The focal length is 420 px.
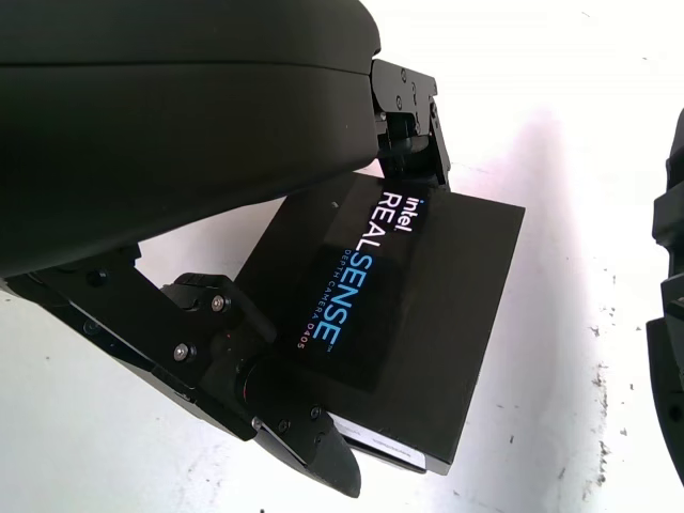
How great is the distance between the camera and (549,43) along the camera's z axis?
14.84 inches

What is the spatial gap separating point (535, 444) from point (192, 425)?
186 millimetres

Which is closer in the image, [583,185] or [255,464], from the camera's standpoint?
[255,464]

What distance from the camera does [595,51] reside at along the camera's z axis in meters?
0.379

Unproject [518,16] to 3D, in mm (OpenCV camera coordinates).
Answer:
(166, -221, 388)

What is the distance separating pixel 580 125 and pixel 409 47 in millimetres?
155

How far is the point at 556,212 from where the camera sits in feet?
0.987

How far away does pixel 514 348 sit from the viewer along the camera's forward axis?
254 millimetres

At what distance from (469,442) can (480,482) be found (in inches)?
0.77

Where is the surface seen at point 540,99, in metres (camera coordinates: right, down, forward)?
(0.165, -0.127, 0.346)

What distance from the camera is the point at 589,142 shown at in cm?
33.2

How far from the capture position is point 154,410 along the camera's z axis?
212 mm

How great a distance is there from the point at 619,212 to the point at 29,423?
391 mm

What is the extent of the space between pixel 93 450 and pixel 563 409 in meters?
0.254

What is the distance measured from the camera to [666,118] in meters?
0.353

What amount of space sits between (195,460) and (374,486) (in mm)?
91

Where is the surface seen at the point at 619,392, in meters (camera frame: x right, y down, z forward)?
(0.168, 0.084, 0.251)

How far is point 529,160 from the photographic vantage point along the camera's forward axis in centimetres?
31.7

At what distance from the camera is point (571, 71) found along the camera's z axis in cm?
36.4

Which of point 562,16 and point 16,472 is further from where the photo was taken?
point 562,16

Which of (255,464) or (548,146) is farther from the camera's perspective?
(548,146)
